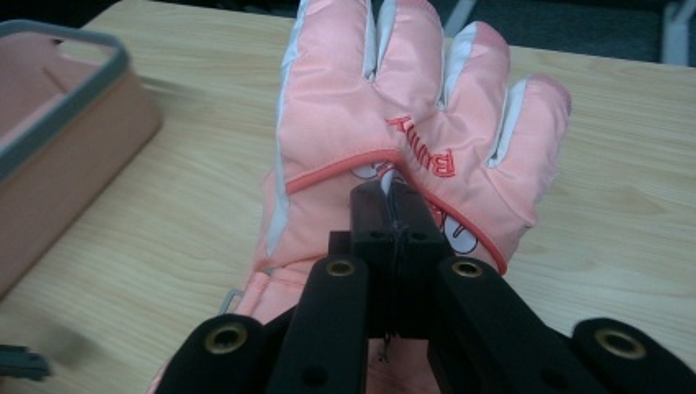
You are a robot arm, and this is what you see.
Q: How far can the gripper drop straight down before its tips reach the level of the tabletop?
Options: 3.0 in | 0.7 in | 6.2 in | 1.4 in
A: 6.2 in
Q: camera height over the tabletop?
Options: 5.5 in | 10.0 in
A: 10.0 in
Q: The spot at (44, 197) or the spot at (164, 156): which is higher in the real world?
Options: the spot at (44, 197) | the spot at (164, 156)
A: the spot at (44, 197)
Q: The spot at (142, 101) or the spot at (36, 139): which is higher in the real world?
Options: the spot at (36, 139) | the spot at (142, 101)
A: the spot at (36, 139)
